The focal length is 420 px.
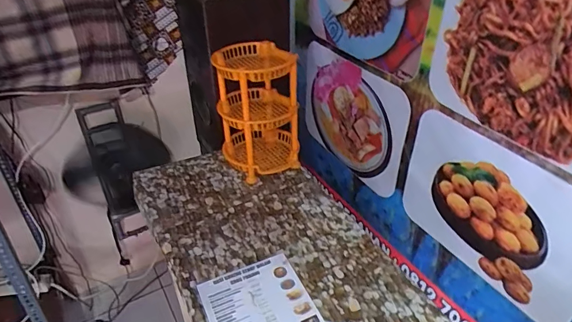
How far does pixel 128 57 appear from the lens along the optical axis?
4.189ft

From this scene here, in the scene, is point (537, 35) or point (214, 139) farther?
point (214, 139)

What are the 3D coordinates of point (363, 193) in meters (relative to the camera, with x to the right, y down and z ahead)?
(0.297, 0.124, 1.583)

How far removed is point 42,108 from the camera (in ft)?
4.386

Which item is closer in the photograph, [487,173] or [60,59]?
[487,173]

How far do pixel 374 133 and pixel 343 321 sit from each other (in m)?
0.751

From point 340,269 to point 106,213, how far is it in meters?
1.108

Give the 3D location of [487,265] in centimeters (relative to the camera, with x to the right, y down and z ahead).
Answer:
(57.3, 29.9, 118.4)

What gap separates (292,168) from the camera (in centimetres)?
122.8

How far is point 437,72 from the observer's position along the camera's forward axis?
3.675 feet

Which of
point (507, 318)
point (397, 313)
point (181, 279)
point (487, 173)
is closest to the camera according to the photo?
point (397, 313)

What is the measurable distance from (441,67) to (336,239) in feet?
1.751

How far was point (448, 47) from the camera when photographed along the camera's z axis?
1.057 metres

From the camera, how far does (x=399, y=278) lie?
3.046ft

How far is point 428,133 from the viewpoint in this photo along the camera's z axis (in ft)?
4.124

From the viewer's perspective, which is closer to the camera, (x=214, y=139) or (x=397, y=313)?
(x=397, y=313)

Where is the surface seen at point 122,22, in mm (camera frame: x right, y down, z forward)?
(-495, -420, 1255)

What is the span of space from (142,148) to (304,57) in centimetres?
72.6

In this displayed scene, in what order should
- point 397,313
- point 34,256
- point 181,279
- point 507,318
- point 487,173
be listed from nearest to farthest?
point 397,313 < point 181,279 < point 487,173 < point 507,318 < point 34,256

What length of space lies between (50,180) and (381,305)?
1.215m

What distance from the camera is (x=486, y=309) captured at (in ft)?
4.106

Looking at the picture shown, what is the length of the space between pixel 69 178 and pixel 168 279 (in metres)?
0.619

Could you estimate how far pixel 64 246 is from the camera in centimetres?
163.6
